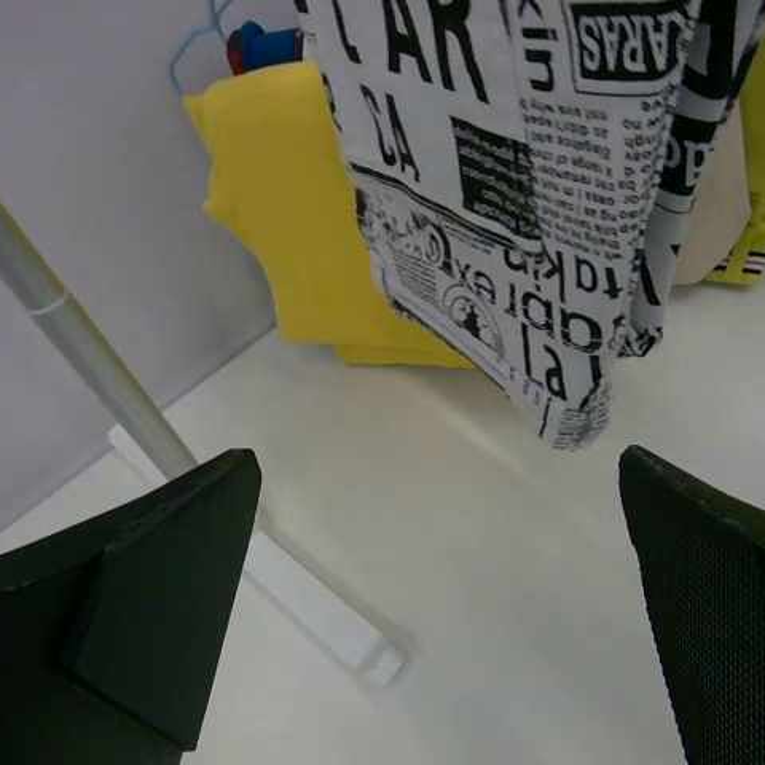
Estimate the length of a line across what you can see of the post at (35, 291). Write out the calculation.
Physical size: about 2.2 cm
Endpoints: (21, 303), (56, 275)
Size in pixels = sqrt((56 - 21)^2 + (303 - 275)^2) = 45 px
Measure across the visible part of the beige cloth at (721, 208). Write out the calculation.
Physical size: about 11.9 cm
Endpoints: (699, 281), (743, 138)
Size in pixels = sqrt((743 - 699)^2 + (281 - 138)^2) = 150 px
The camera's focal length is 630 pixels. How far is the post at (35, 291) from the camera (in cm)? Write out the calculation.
Distance = focal length * physical size / size in pixels = 630 * 2.2 / 45 = 30.8 cm
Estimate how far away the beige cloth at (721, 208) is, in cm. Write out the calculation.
Distance = focal length * physical size / size in pixels = 630 * 11.9 / 150 = 50.0 cm
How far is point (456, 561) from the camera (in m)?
0.45
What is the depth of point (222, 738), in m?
0.41
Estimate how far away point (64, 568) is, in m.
0.08
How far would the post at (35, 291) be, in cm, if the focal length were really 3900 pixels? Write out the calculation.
Distance = focal length * physical size / size in pixels = 3900 * 2.2 / 45 = 190.7 cm
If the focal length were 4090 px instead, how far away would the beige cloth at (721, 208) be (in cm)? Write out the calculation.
Distance = focal length * physical size / size in pixels = 4090 * 11.9 / 150 = 324.5 cm
